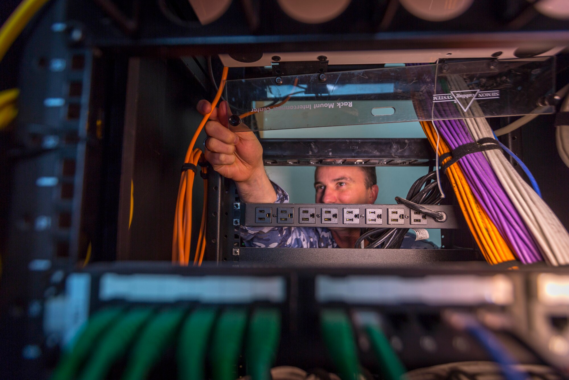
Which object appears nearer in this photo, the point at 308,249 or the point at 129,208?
the point at 129,208

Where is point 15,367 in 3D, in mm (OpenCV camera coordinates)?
(-284, 187, 298)

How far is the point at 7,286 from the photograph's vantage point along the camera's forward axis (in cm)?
31

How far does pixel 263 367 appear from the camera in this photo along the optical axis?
0.25 m

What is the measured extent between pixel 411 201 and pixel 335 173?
0.68 metres

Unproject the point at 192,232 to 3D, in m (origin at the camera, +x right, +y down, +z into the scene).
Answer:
(-0.23, 0.11, 0.70)

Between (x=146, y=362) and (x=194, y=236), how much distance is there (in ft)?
1.54

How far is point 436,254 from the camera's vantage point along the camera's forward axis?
2.20 ft

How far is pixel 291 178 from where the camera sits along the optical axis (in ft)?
5.82

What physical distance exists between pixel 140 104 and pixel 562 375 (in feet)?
1.99

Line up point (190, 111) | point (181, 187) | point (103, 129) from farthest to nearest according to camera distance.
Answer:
point (190, 111) > point (181, 187) > point (103, 129)

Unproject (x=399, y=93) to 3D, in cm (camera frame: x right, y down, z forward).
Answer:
(26, -22, 64)

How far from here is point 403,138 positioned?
723 mm

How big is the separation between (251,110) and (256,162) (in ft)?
0.62

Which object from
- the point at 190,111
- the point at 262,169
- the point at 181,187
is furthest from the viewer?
the point at 262,169

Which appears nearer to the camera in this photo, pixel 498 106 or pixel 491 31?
pixel 491 31

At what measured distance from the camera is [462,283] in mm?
284

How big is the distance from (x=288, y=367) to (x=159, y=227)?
13.3 inches

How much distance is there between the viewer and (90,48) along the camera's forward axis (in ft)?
1.09

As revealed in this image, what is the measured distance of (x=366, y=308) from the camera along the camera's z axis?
0.30 m

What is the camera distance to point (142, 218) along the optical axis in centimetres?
45

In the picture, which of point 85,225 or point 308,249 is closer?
point 85,225

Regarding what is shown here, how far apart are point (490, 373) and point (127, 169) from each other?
470mm
